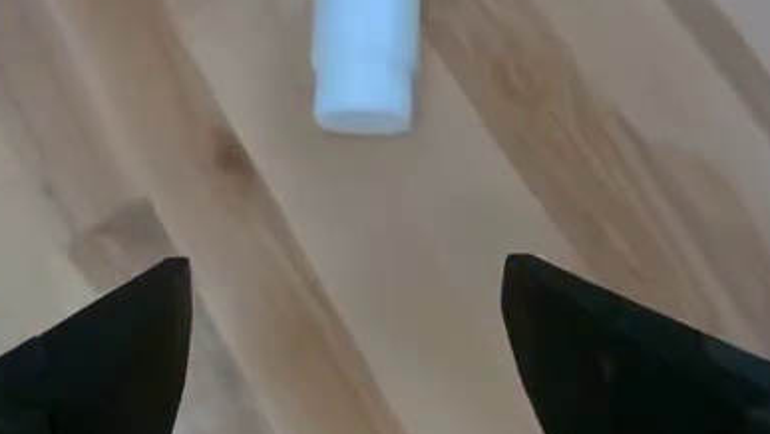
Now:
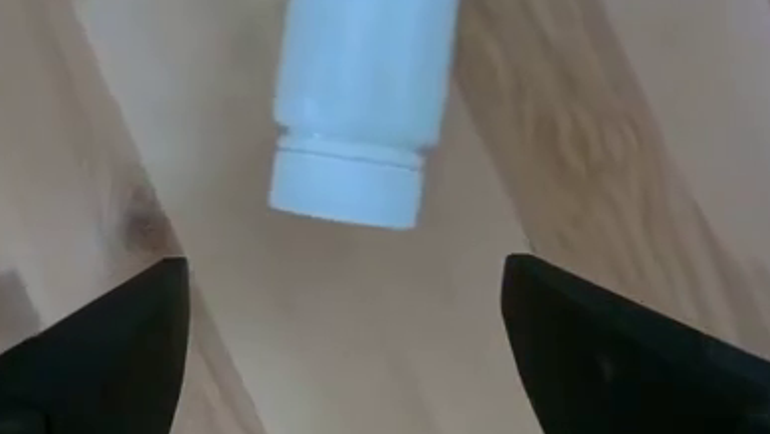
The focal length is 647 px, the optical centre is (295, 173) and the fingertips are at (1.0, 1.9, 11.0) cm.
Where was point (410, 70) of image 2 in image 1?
[393, 20]
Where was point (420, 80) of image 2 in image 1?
[400, 28]
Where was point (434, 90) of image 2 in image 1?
[410, 34]
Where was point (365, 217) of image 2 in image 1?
[378, 128]
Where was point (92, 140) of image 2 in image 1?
[192, 104]
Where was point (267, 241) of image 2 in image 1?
[315, 157]
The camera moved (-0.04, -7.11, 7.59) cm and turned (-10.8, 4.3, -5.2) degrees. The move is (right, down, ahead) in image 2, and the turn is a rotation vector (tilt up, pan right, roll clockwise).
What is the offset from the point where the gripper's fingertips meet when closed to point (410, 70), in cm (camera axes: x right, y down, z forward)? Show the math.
Match in image 1: (393, 20)
Lens distortion: small
Without the rotation = (393, 20) rotated by (10.8, -4.3, 5.2) degrees = (368, -106)
Parallax in y = -106 - 70 = -176 px
Pixels from centre = -106 - 173 = -279 px
Depth = (focal length * move down - pixels from centre * move ahead) / parallax = (647 * (-7.11) - (-279) * 7.59) / (-176) = (-4600.17 - (-2117.61)) / (-176) = -2482.56 / (-176) = 14.1 cm
Right of the camera = (x - centre x) * depth / focal length = (410 - 295) * 14.1 / 647 = 2.5 cm
Down from the camera = (y - centre y) * depth / focal length = (70 - 173) * 14.1 / 647 = -2.2 cm
From the fingertips = (right, down, depth) - fingertips = (2.5, -2.2, 14.1) - (1.0, 1.9, 11.0) = (1.5, -4.1, 3.1) cm
Between the fingers? no
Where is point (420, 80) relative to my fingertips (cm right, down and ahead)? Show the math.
Match in image 1: (400, 28)
Lens distortion: small
Without the rotation = (400, 28) rotated by (10.8, -4.3, 5.2) degrees = (375, -96)
Parallax in y = -96 - 80 = -176 px
Pixels from centre = -96 - 173 = -269 px
Depth = (focal length * move down - pixels from centre * move ahead) / parallax = (647 * (-7.11) - (-269) * 7.59) / (-176) = (-4600.17 - (-2041.71)) / (-176) = -2558.46 / (-176) = 14.5 cm
Right of the camera = (x - centre x) * depth / focal length = (420 - 295) * 14.5 / 647 = 2.8 cm
Down from the camera = (y - centre y) * depth / focal length = (80 - 173) * 14.5 / 647 = -2.1 cm
From the fingertips = (right, down, depth) - fingertips = (2.8, -2.1, 14.5) - (1.0, 1.9, 11.0) = (1.8, -4.0, 3.5) cm
Between the fingers? no
